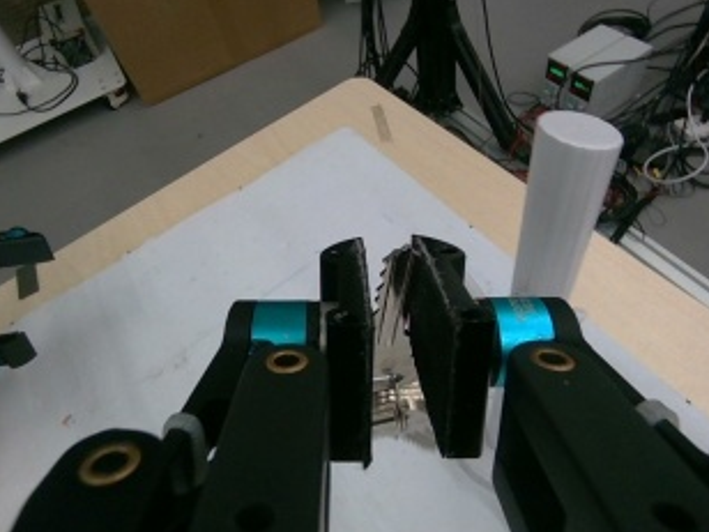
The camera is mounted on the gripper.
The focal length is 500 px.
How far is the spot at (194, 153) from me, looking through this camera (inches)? Its depth is about 63.4 in.
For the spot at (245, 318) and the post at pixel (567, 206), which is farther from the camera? That's the post at pixel (567, 206).
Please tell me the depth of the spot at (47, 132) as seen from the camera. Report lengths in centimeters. 180.7 cm from the camera.
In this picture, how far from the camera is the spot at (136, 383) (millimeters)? Estimated at 398 mm.
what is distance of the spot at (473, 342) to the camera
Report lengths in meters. Somewhere near 0.081 m.
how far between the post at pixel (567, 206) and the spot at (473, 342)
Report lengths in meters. It comes to 0.068 m.
